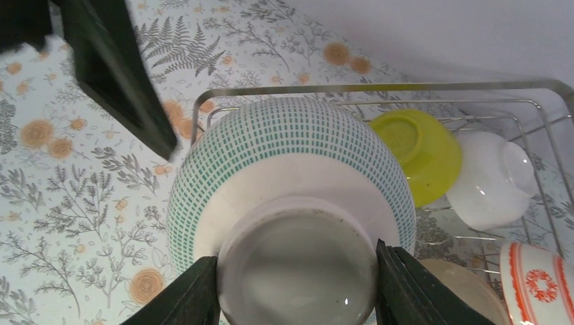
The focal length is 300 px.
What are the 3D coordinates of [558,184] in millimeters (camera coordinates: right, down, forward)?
(367, 30, 400)

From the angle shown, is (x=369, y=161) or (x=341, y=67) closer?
(x=369, y=161)

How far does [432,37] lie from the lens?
0.370 m

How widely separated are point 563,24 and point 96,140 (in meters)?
0.537

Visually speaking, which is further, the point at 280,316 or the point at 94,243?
the point at 94,243

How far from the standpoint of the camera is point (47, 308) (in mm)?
336

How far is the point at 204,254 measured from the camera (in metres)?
0.099

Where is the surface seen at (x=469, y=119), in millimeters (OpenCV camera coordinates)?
(259, -61, 420)

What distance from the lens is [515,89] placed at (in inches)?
14.04

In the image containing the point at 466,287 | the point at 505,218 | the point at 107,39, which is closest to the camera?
the point at 107,39

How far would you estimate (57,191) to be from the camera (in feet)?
1.238

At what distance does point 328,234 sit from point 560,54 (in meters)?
0.362

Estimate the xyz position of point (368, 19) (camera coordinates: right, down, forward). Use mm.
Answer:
(111, -195, 408)

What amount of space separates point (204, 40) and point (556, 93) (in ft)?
1.491

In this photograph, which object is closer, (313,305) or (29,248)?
(313,305)

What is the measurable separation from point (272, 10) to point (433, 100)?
0.929ft

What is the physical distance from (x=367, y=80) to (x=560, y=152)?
0.264 m

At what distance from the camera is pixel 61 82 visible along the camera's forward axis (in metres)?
0.425

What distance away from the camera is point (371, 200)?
10.0 cm

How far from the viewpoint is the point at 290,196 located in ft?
0.293

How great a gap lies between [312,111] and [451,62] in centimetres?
35.5

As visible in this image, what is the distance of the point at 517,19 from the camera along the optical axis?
11.68 inches

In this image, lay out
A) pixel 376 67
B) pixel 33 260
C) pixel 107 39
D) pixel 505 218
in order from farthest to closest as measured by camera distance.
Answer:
pixel 376 67, pixel 33 260, pixel 505 218, pixel 107 39
